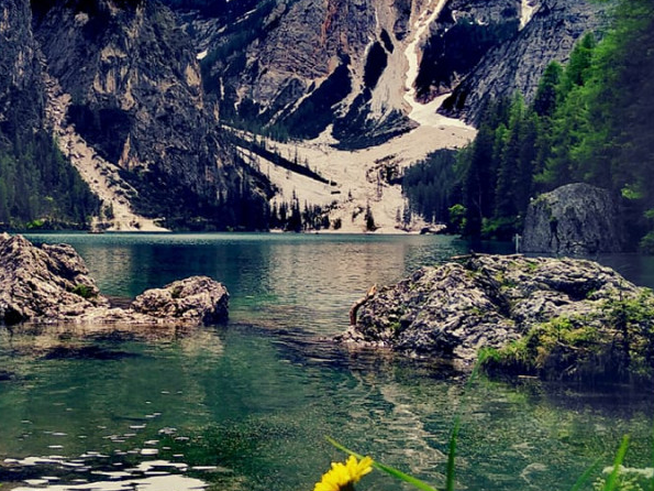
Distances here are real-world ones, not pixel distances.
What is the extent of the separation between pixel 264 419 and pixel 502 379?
7.17m

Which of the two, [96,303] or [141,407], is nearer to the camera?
[141,407]

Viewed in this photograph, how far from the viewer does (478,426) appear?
1581cm

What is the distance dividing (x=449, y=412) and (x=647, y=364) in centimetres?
567

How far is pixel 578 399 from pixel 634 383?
222 cm

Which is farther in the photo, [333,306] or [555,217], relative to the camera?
[555,217]

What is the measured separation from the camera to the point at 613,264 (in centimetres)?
5176

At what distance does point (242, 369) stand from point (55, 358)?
574 cm

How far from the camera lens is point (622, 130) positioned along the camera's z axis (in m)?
69.4

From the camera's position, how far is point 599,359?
808 inches

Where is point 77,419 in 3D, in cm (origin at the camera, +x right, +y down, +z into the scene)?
(-510, 357, 1560)

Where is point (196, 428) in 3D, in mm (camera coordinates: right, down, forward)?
(-2609, 3587, 15402)

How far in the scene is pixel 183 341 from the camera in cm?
2630

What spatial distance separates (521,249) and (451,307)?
55.8 m

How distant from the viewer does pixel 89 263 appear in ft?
229

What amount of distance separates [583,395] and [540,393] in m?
0.89

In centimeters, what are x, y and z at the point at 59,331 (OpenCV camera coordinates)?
(-992, 325, 2805)

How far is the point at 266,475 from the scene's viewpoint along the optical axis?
41.2 ft

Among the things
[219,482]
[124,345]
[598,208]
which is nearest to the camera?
[219,482]

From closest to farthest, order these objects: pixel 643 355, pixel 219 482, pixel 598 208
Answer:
pixel 219 482 < pixel 643 355 < pixel 598 208

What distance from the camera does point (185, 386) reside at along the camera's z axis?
19231 millimetres

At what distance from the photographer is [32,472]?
475 inches
